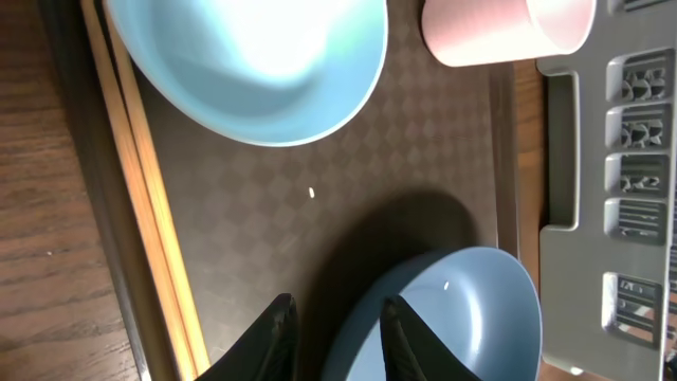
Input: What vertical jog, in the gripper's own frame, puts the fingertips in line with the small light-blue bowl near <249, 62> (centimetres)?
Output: Up 5.3 centimetres
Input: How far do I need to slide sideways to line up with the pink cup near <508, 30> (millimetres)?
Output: Right 95 millimetres
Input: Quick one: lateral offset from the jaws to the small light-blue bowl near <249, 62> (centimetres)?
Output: Left 4.9 centimetres
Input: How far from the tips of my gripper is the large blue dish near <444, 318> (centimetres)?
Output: 21.9 centimetres
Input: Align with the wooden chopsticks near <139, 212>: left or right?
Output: Left
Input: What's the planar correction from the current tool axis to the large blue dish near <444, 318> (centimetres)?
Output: Right 8.6 centimetres, down 14.7 centimetres
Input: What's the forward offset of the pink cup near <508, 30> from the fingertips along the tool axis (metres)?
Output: 0.143 metres
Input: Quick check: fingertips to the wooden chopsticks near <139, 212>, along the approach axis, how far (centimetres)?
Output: 7.0 centimetres
